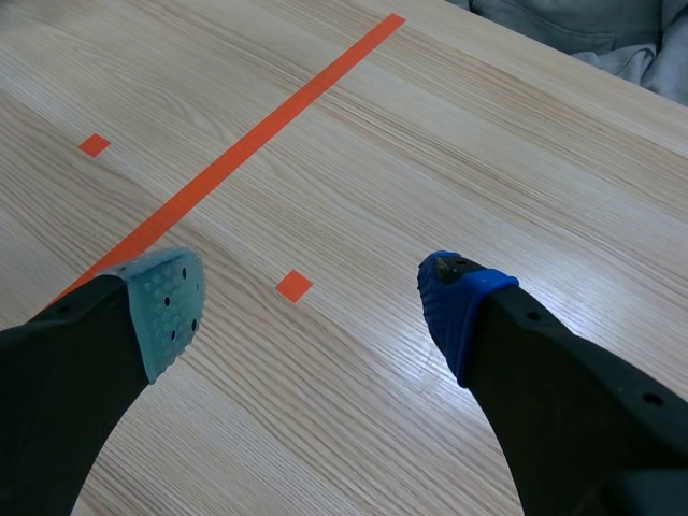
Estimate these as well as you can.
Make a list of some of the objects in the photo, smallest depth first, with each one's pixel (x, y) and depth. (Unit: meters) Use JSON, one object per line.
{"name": "orange tape square", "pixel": [292, 287], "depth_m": 0.305}
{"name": "orange tape strip", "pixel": [173, 210], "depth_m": 0.330}
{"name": "orange tape square", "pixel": [95, 144], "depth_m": 0.357}

